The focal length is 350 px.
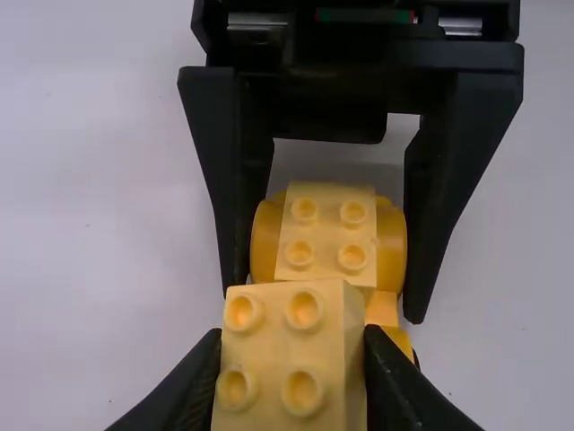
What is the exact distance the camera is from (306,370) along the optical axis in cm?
7.5

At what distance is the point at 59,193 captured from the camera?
181 millimetres

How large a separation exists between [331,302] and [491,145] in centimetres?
6.5

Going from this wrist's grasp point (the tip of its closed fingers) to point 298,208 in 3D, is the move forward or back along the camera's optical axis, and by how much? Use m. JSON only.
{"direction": "forward", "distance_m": 0.022}

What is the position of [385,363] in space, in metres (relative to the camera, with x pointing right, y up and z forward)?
(0.018, -0.029, 0.071)

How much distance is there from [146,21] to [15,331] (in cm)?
22.8

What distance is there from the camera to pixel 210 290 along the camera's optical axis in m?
0.15

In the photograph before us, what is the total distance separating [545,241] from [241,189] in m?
0.13

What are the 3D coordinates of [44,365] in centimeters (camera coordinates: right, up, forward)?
(-9.9, -5.8, 13.7)

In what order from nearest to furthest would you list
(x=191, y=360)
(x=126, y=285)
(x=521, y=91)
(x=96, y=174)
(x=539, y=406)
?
(x=191, y=360) → (x=521, y=91) → (x=539, y=406) → (x=126, y=285) → (x=96, y=174)

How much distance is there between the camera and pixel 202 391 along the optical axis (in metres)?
0.07

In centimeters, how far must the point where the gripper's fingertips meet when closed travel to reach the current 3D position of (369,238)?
4.0

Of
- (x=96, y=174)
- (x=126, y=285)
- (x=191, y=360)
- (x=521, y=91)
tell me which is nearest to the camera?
(x=191, y=360)

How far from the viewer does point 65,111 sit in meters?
0.21

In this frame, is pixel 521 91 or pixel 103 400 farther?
pixel 103 400

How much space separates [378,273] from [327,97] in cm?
6.4

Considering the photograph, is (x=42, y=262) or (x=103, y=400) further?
(x=42, y=262)

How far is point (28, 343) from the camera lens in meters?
0.14

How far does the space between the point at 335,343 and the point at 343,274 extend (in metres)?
0.03

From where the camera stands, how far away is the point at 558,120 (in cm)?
18.9

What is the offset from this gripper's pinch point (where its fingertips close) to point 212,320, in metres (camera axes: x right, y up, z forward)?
(-0.034, -0.007, 0.048)

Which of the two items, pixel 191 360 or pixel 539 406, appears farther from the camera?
pixel 539 406

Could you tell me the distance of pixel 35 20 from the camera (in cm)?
27.0

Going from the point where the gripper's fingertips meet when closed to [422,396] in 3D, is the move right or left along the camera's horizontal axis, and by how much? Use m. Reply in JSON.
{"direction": "right", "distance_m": 0.021}

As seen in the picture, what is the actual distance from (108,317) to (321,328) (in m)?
0.11

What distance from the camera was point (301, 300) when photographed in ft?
0.28

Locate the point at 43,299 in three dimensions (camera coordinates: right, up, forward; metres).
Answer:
(-0.109, -0.035, 0.151)
